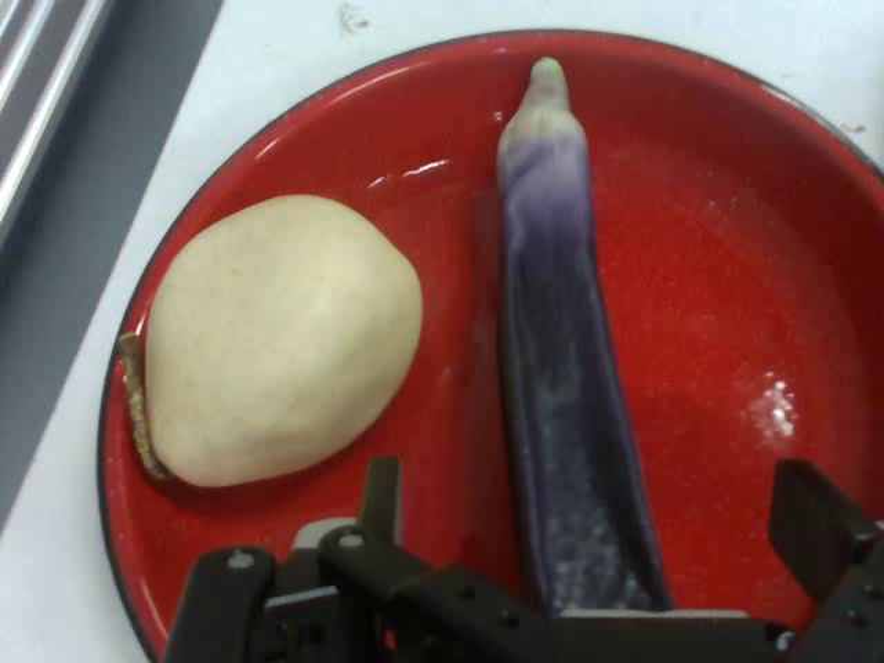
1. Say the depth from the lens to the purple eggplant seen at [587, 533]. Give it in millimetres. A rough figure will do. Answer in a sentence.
I'd say 211 mm.
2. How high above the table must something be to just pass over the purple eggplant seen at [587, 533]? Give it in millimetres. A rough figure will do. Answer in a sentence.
Its top is 40 mm up.
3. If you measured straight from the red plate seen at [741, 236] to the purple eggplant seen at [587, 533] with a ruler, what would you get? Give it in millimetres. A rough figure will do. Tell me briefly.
Estimated: 115 mm.
